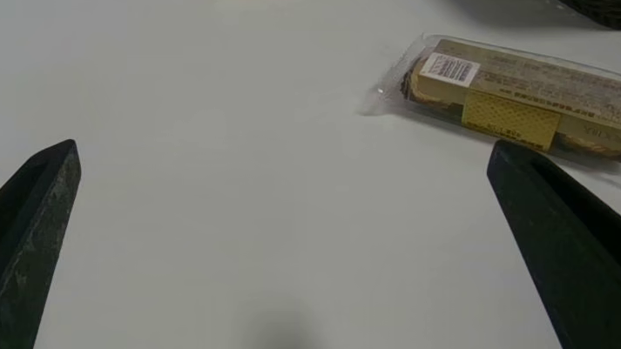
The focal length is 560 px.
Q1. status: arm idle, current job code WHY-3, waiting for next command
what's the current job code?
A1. the current job code is WHY-3.

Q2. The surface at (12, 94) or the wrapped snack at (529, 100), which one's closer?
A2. The wrapped snack at (529, 100)

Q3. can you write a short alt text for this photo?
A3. a gripper's two dark fingers over a pale surface, with a wrapped item near the upper right.

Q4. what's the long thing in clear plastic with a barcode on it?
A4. it looks like a packaged snack with a printed label.

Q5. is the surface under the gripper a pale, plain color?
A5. yes, it's a plain whitish-grey surface.

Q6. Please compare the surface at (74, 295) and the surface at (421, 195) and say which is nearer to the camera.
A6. The surface at (74, 295)

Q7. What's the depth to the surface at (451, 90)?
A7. ~0.324 m

